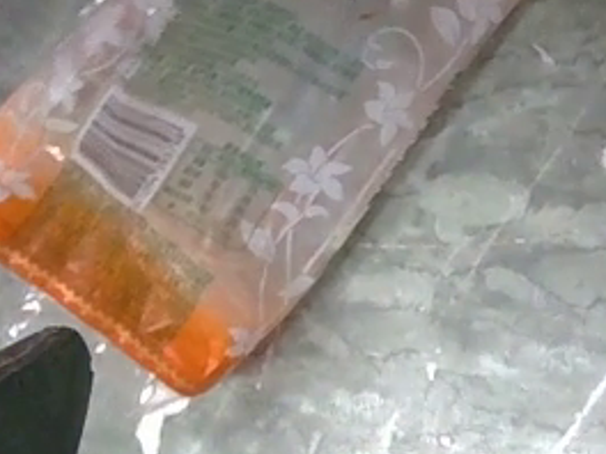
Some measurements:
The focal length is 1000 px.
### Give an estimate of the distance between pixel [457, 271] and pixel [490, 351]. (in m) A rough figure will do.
0.02 m.

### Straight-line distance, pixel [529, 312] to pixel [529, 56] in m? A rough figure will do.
0.06 m.

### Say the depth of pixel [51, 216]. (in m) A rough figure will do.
0.26 m.

